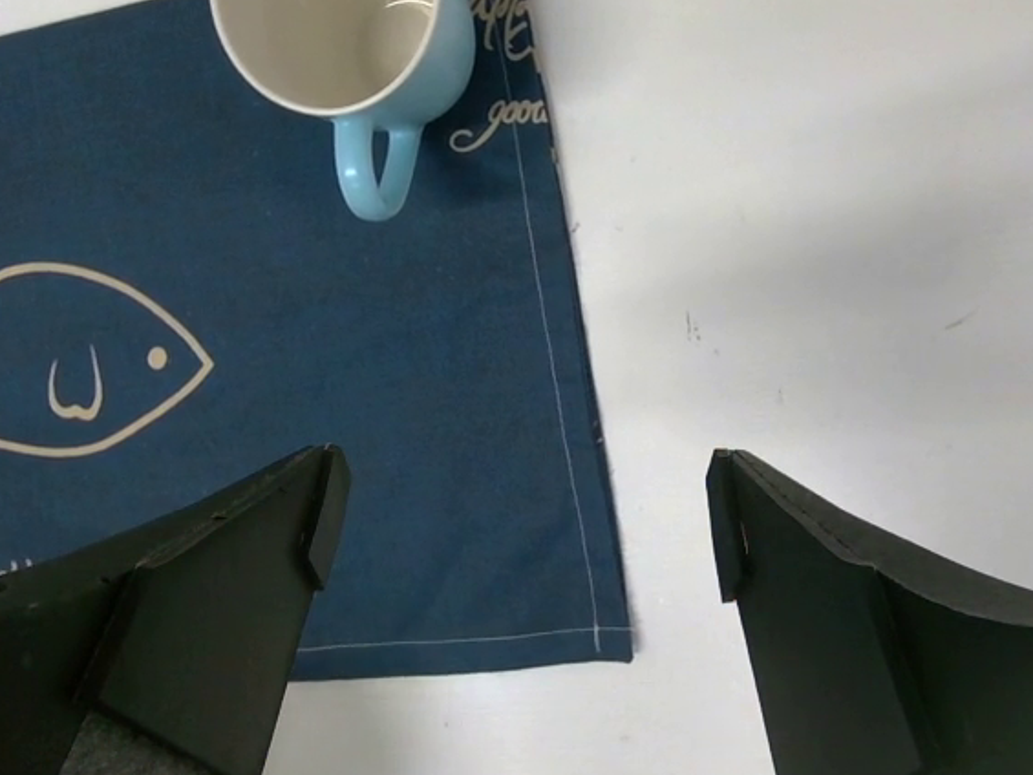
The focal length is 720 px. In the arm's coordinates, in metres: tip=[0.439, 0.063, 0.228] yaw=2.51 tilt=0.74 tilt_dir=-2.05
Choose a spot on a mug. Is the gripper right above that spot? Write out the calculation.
Mug: at (337, 33)
Going straight down, the gripper lands at: (602, 354)
Offset right in the image ≈ -0.116 m
Offset up in the image ≈ 0.144 m
Image right, in the arm's axes = (cos(yaw), sin(yaw)) = (cos(2.51), sin(2.51)) = (-0.807, 0.590)
Image up, in the arm's axes = (-sin(yaw), cos(yaw)) = (-0.590, -0.807)
Move = offset right × image right + offset up × image up = -0.116 × (-0.807, 0.590) + 0.144 × (-0.590, -0.807) = (0.009, -0.185) m
New position = tip + move = (0.439, 0.063) + (0.009, -0.185) = (0.448, -0.122) m
Distance to move = √(0.009² + (-0.185)²) = 0.185 m
Lined up (within 0.02 m)? 0.185 ≥ 0.02, so no
